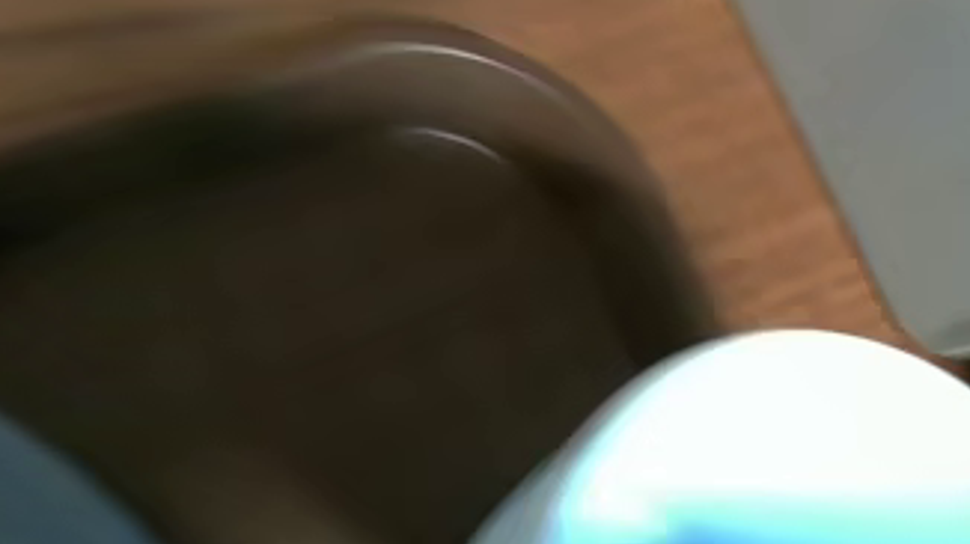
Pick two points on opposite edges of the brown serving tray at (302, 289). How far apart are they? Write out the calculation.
Real size ≈ 12.3 cm
Edges: (162, 535), (516, 58)
Size in the image = √((516 - 162)² + (535 - 58)²) = 594 px
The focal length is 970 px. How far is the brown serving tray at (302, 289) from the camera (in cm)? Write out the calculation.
Distance = focal length · real size / size in the image = 970 · 12.3 / 594 = 20.1 cm
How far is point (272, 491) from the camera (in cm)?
18.2
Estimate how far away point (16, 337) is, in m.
0.176
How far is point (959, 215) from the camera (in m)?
0.194
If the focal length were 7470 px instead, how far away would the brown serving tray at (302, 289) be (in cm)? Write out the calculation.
Distance = focal length · real size / size in the image = 7470 · 12.3 / 594 = 154.7 cm
